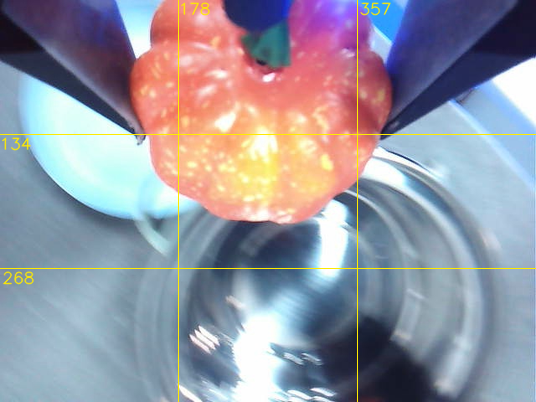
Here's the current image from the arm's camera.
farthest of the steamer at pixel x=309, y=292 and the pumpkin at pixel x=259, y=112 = the steamer
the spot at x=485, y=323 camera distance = 25.2 centimeters
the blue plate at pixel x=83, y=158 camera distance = 36.2 centimeters
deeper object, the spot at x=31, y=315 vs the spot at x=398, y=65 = the spot at x=31, y=315
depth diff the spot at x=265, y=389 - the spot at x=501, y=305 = 6.4 centimeters
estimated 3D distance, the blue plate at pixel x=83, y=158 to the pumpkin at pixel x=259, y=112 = 31.9 centimeters
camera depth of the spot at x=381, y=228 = 32.6 centimeters
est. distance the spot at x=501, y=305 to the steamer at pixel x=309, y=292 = 15.6 centimeters
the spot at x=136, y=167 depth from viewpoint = 36.6 centimeters
